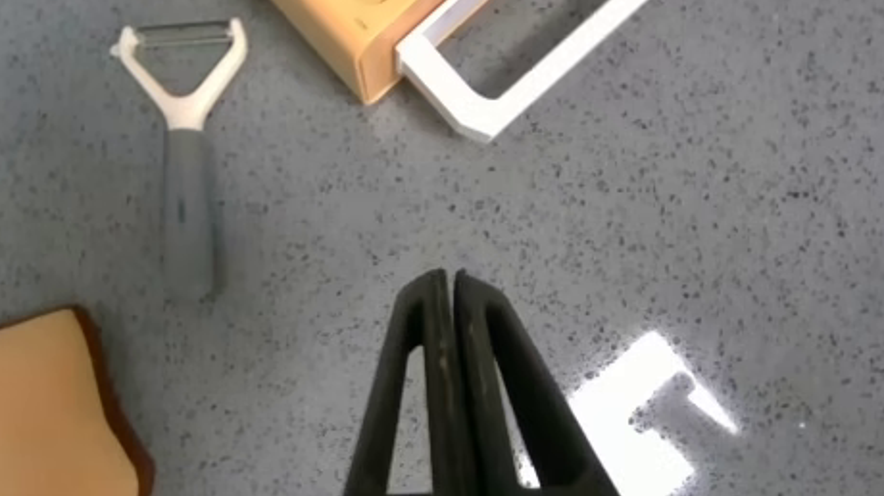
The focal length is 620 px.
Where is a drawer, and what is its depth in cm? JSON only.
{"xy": [352, 25], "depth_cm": 24.3}
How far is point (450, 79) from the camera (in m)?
0.278
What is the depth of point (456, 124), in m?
0.284
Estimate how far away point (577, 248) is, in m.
0.323
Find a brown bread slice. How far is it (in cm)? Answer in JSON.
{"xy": [33, 458], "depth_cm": 30.9}
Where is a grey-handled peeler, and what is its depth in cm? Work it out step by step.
Location: (185, 150)
Edge pixels: (177, 23), (193, 299)
Size in pixels = sqrt((193 - 177)**2 + (299 - 23)**2) = 276 px
Physical size ~ 14.2 cm
Depth = focal length * physical size / size in pixels = 620 * 14.2 / 276 = 31.9 cm
